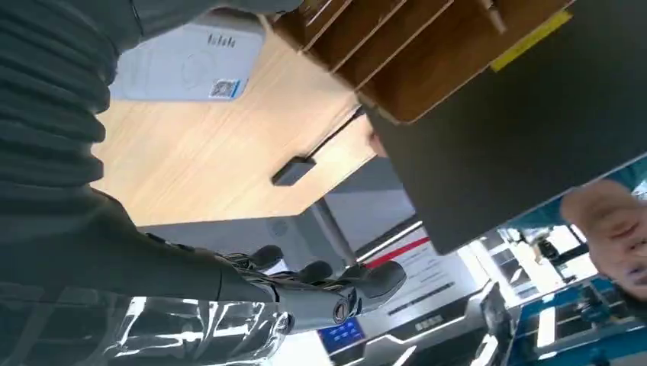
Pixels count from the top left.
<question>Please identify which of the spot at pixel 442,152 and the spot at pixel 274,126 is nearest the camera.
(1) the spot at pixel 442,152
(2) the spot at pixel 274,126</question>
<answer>(1) the spot at pixel 442,152</answer>
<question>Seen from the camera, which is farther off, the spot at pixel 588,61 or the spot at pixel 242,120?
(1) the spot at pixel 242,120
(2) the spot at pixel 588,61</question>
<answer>(1) the spot at pixel 242,120</answer>
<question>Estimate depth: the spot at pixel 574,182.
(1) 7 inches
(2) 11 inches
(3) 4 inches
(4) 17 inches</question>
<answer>(2) 11 inches</answer>
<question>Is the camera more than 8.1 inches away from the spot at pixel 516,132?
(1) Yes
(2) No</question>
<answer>(1) Yes</answer>
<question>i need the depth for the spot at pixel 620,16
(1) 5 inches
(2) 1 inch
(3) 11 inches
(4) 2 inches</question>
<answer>(3) 11 inches</answer>
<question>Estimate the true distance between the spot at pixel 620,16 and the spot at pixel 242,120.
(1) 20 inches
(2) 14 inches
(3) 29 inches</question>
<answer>(2) 14 inches</answer>
